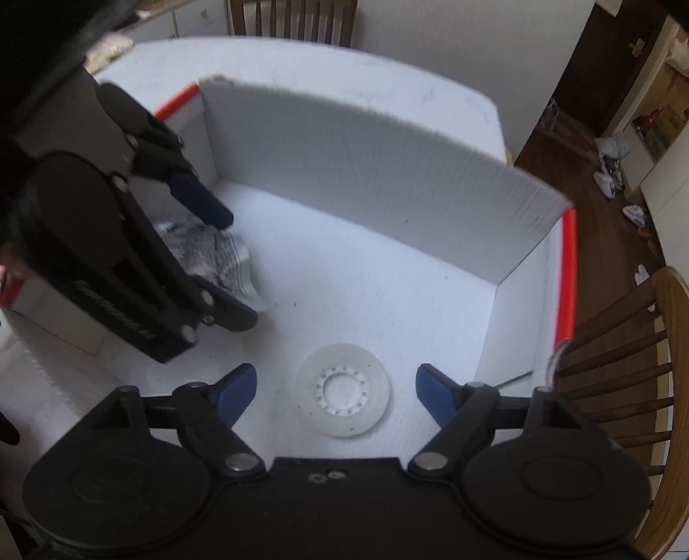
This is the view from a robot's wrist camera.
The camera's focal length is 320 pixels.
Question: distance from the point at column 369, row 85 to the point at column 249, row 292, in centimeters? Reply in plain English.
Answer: Taking depth into account, the point at column 369, row 85 and the point at column 249, row 292 are 32.8 cm apart.

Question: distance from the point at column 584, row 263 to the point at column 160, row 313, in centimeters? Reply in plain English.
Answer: Taking depth into account, the point at column 584, row 263 and the point at column 160, row 313 are 162.6 cm apart.

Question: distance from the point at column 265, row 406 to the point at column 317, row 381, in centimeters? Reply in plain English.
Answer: Taking depth into account, the point at column 265, row 406 and the point at column 317, row 381 are 3.6 cm apart.

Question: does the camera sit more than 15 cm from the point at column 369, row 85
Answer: yep

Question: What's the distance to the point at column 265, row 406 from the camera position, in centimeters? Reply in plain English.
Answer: Seen from the camera, the point at column 265, row 406 lies at a depth of 18.5 cm.

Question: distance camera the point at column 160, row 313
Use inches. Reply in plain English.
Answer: From the viewpoint of this photo, the point at column 160, row 313 is 4.2 in away.

